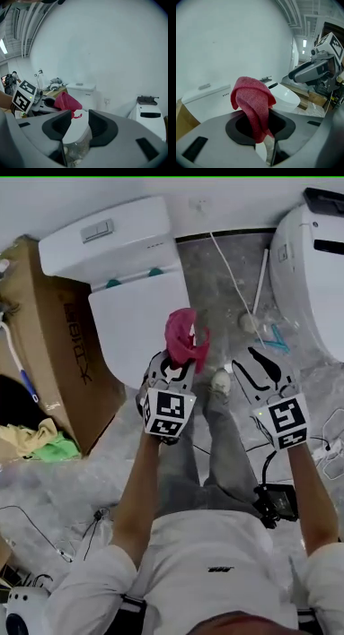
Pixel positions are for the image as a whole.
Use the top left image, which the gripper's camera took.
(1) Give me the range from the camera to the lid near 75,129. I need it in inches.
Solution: 14.7 in
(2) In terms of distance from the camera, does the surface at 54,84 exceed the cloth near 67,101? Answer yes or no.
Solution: yes
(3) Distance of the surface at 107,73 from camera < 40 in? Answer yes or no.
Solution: yes
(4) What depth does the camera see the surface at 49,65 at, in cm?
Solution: 100.8 cm
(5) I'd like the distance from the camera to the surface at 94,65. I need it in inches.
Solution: 22.4 in
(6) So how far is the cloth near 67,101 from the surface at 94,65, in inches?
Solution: 20.4 in
